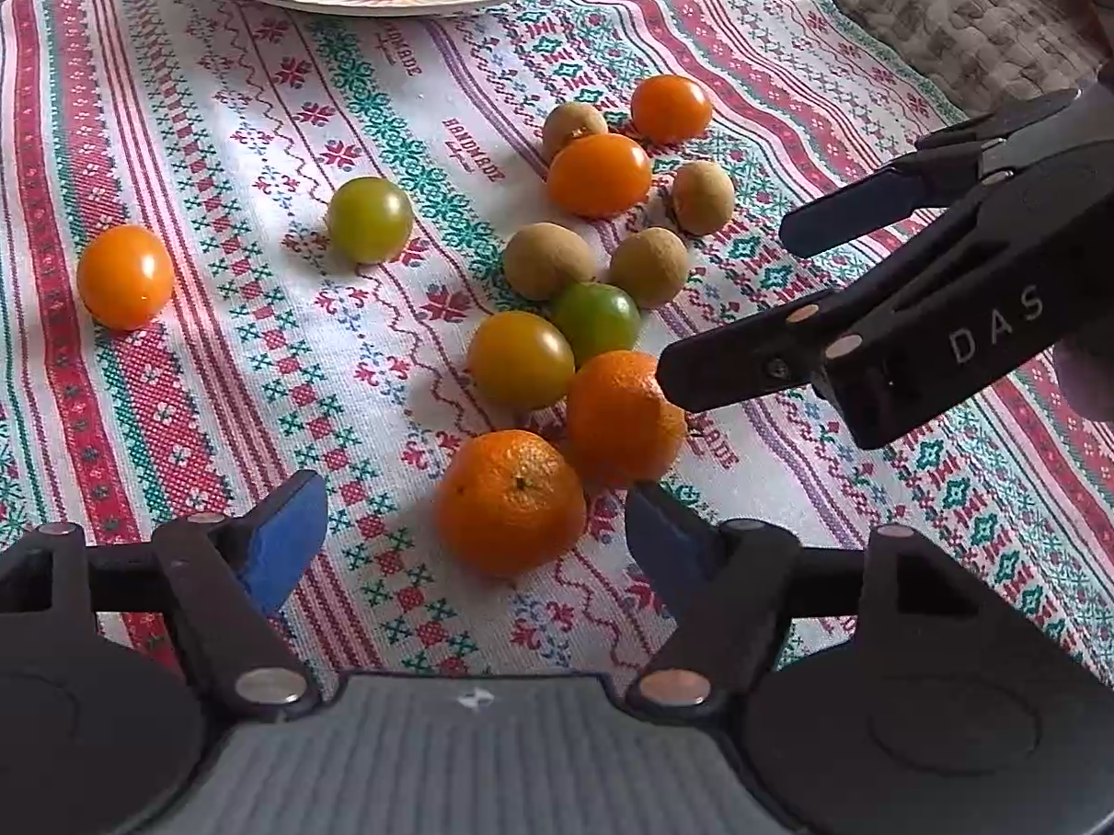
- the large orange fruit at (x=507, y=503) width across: 3.6 cm
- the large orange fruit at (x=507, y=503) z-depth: 15.5 cm
